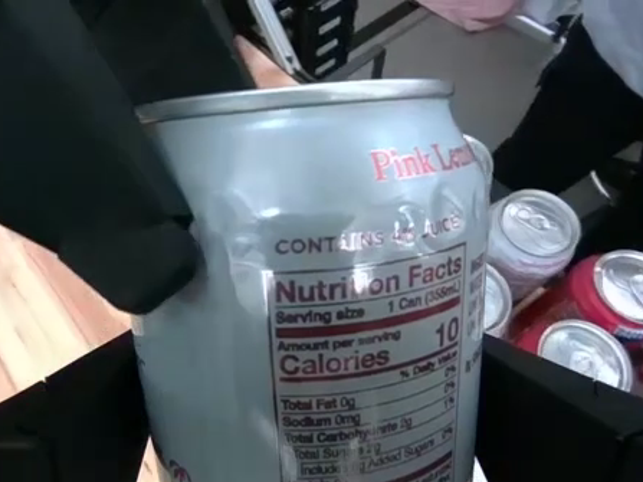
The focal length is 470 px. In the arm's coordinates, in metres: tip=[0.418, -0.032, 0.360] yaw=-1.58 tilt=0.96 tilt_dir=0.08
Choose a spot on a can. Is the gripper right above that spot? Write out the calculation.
Can: pixel (535, 229)
Where the gripper would land: (303, 345)
Offset right in the picture ≈ 0.165 m
Offset up in the picture ≈ 0.163 m
Picture right, in the arm's axes = (cos(yaw), sin(yaw)) = (cos(-1.58), sin(-1.58)) = (-0.009, -1.000)
Picture up, in the arm's axes = (-sin(yaw), cos(yaw)) = (1.000, -0.009)
Move = offset right × picture right + offset up × picture up = 0.165 × (-0.009, -1.000) + 0.163 × (1.000, -0.009) = (0.162, -0.166) m
New position = tip + move = (0.418, -0.032) + (0.162, -0.166) = (0.580, -0.198) m
Length of the move = √(0.162² + (-0.166)²) = 0.232 m
Lined up (within 0.02 m)? 0.232 ≥ 0.02, so no
